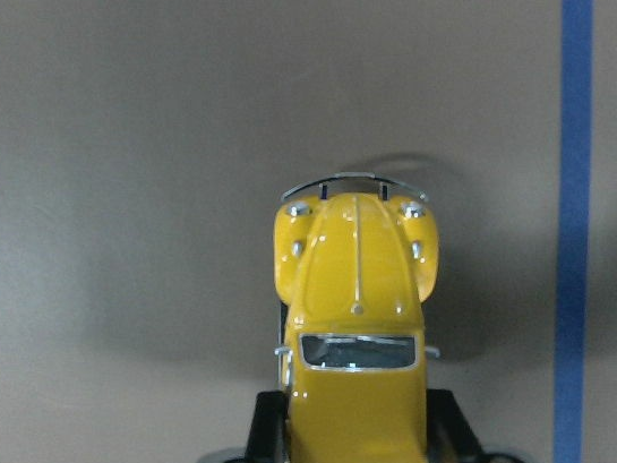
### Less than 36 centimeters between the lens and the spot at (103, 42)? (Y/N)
Y

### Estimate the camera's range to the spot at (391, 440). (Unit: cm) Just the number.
13.4

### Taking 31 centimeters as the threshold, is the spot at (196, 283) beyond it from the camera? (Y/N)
N

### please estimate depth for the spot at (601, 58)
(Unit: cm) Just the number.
17.1

